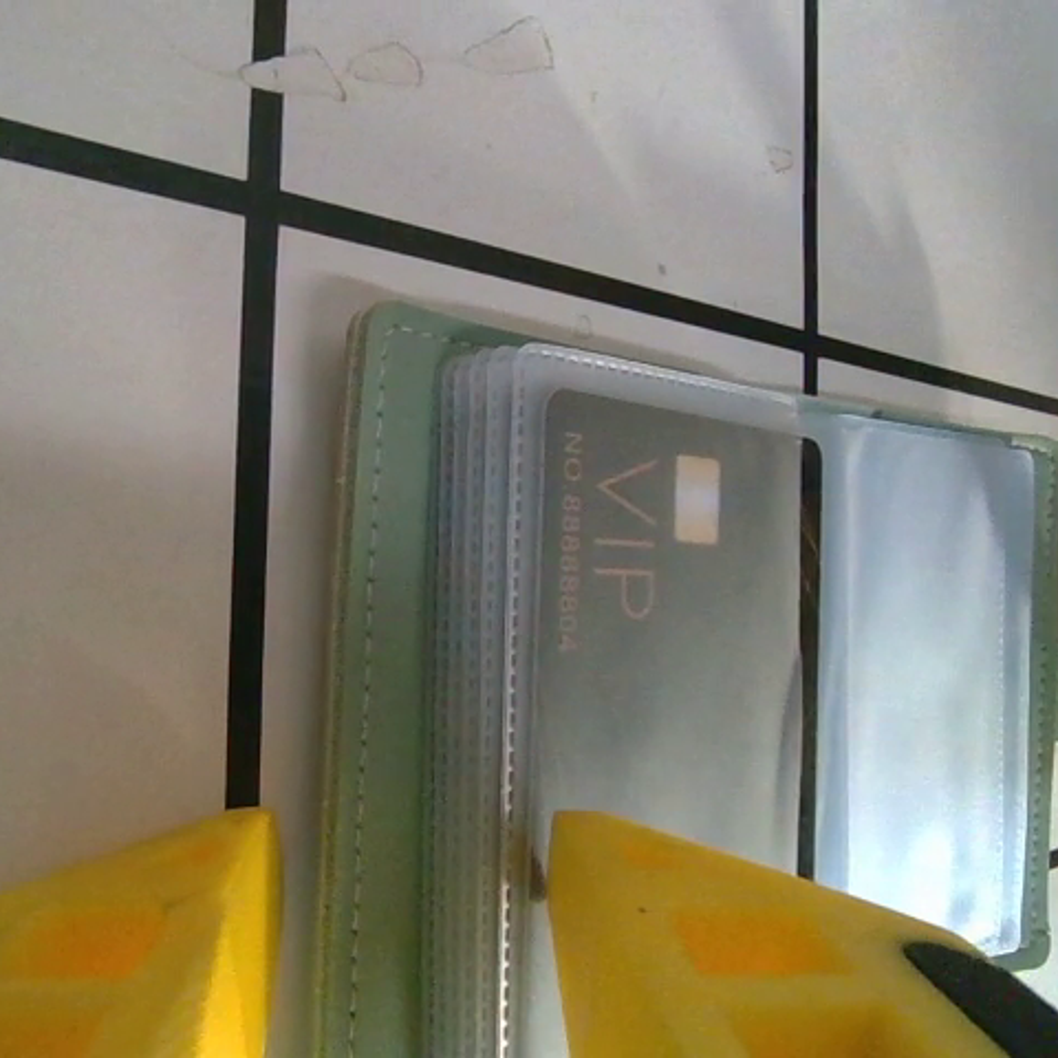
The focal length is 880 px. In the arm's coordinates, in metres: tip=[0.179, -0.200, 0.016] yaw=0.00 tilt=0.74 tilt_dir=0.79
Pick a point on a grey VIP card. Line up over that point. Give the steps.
Grey VIP card: pixel (671, 519)
Where the gripper would land: (384, 838)
Gap right in the image ≈ 0.034 m
Gap up in the image ≈ 0.037 m
Image right, in the arm's axes = (cos(yaw), sin(yaw)) = (cos(0.00), sin(0.00)) = (1.000, 0.000)
Image up, in the arm's axes = (-sin(yaw), cos(yaw)) = (0.000, 1.000)
Move = gap right × image right + gap up × image up = 0.034 × (1.000, 0.000) + 0.037 × (0.000, 1.000) = (0.034, 0.037) m
Goal = tip + move = (0.179, -0.200) + (0.034, 0.037) = (0.213, -0.163) m
Distance to move = √(0.034² + 0.037²) = 0.050 m
Lined up already (within 0.02 m)? 0.050 ≥ 0.02, so no
